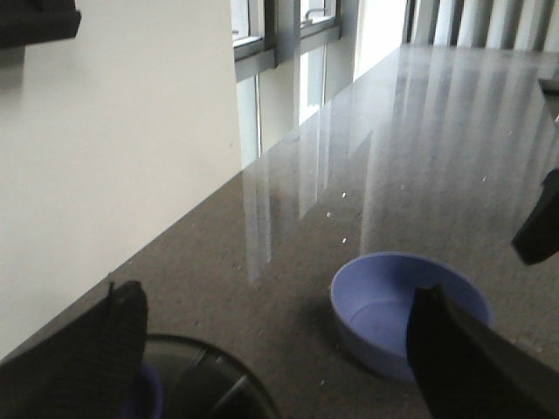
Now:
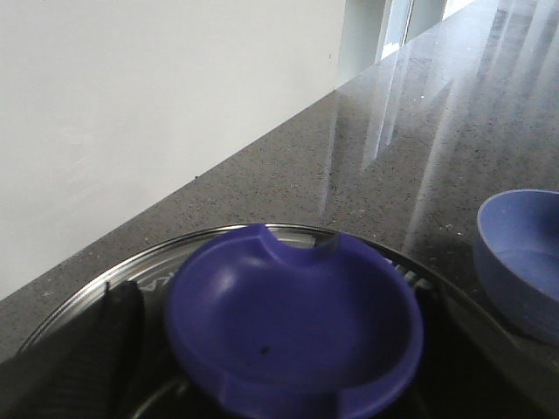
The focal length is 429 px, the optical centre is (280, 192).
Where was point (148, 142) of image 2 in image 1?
[55, 254]
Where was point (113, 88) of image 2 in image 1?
[17, 216]
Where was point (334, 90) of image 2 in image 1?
[240, 171]
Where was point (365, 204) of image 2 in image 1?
[261, 277]
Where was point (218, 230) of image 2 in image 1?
hidden
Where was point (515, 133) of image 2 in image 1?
[393, 193]
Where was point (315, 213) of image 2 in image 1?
[217, 292]
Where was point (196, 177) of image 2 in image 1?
[109, 274]
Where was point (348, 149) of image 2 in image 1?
[250, 226]
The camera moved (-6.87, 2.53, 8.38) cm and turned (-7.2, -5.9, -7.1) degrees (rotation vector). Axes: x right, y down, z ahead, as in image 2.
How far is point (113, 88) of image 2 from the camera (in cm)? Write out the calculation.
Same point in image 1: (17, 216)
Lens distortion: small
Corrected for the turn = (17, 216) rotated by (7.2, 5.9, 7.1) degrees = (75, 134)
Shift in y = 134 − 88 = 46 px
Pixels from centre = 134 − 192 = -58 px
Depth = (focal length × move down − pixels from centre × move ahead) ÷ shift = (429 × 2.53 − (-58) × 8.38) ÷ 46 = (1085.37 − (-486.04)) ÷ 46 = 1571.41 ÷ 46 = 34.2 cm
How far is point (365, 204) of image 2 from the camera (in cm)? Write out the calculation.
Same point in image 1: (261, 277)
Lens distortion: small
Corrected for the turn = (261, 277) rotated by (7.2, 5.9, 7.1) degrees = (298, 222)
Shift in x = 298 − 365 = -67 px
Pixels from centre = 298 − 280 = 18 px
Depth = (focal length × move right − pixels from centre × move ahead) ÷ shift = (429 × (-6.87) − 18 × 8.38) ÷ (-67) = (-2947.23 − 150.84) ÷ (-67) = -3098.07 ÷ (-67) = 46.2 cm
